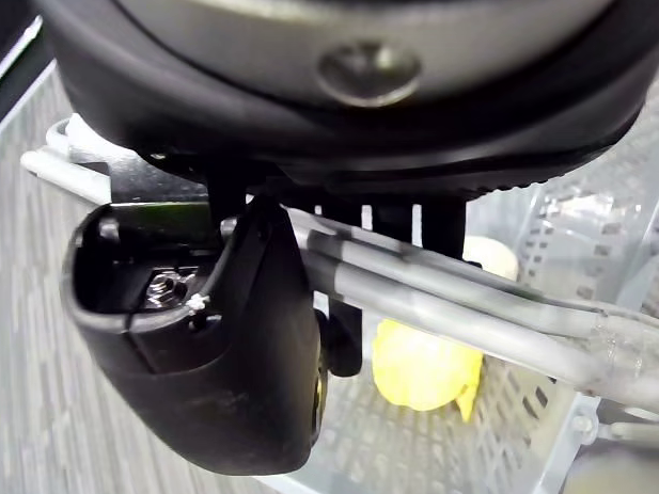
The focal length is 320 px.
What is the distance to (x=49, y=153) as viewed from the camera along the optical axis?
0.111m

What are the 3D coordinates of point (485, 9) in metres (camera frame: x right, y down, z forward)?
(0.021, -0.032, 0.042)

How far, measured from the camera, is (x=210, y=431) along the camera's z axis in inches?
2.42

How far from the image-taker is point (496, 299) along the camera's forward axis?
7.4cm

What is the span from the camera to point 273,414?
2.62 inches

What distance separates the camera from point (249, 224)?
2.42 inches

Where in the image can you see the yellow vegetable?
(425, 365)

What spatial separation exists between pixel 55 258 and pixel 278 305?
1.357 m

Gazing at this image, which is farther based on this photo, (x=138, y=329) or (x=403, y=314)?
(x=403, y=314)

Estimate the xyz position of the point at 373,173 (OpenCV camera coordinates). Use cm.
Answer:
(0.8, -1.4, 6.1)

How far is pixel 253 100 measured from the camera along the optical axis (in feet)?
0.157

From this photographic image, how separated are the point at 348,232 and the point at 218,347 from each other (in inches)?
1.81

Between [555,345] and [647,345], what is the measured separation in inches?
0.81

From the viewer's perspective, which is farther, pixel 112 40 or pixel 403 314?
pixel 403 314

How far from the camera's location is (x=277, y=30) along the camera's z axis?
4.1cm

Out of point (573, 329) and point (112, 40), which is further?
point (573, 329)

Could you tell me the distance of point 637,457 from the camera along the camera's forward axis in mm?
132
